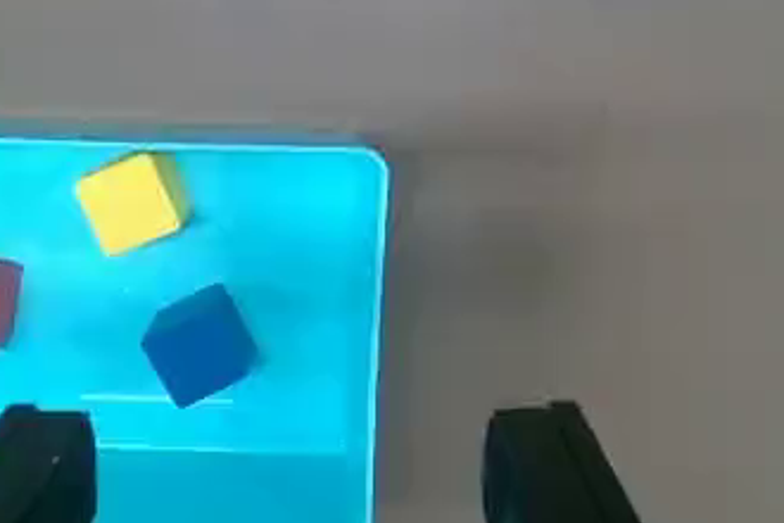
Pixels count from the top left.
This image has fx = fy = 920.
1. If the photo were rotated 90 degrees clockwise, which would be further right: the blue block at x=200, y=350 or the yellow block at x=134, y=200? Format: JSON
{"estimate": "the yellow block"}
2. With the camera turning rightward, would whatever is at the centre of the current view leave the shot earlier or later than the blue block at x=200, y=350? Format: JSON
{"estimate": "later"}
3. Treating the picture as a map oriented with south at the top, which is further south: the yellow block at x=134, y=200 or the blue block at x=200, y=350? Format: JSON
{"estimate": "the yellow block"}
